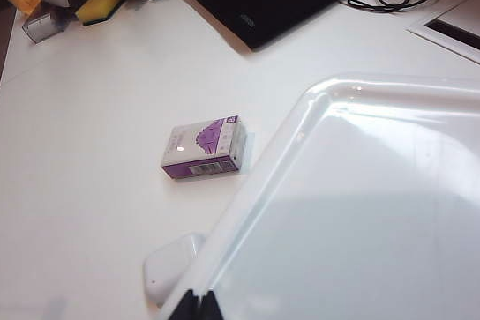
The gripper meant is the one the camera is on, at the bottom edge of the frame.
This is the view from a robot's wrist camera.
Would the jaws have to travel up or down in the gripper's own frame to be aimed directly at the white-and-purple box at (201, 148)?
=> down
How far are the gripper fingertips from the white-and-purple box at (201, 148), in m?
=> 0.290
